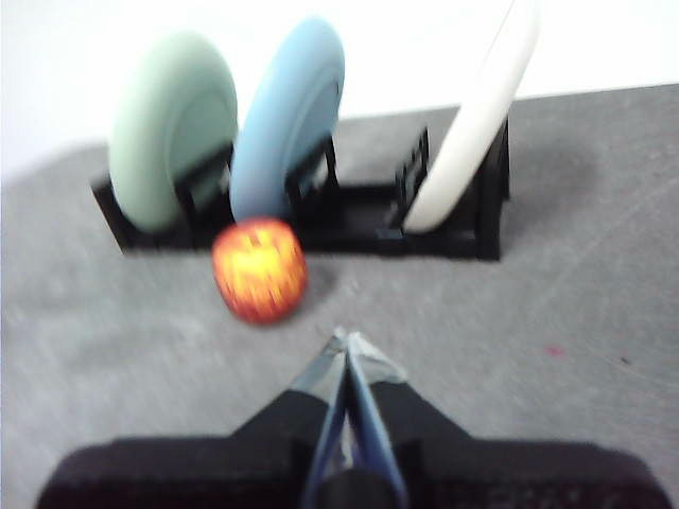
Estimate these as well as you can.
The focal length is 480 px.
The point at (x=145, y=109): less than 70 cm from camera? Yes.
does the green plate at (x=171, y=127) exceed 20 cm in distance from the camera Yes.
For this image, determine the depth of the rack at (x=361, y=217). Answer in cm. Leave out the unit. 48.0
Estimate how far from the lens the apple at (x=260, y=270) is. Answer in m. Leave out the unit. 0.336
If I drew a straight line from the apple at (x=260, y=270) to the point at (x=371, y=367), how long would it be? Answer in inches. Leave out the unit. 9.4
